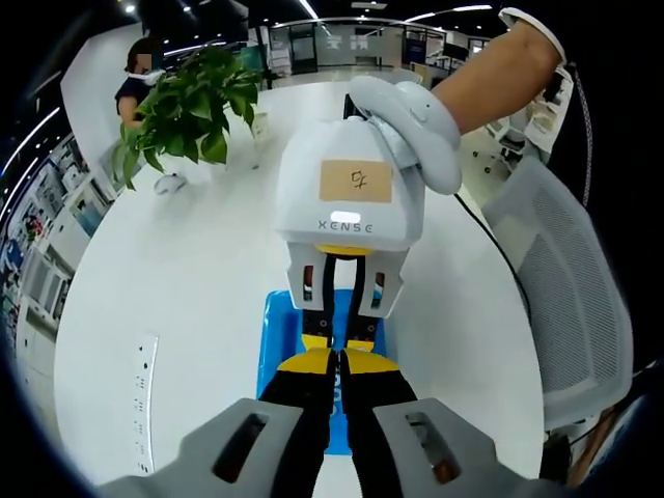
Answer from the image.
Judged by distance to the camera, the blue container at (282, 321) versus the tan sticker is farther.
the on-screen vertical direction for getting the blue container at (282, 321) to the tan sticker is up
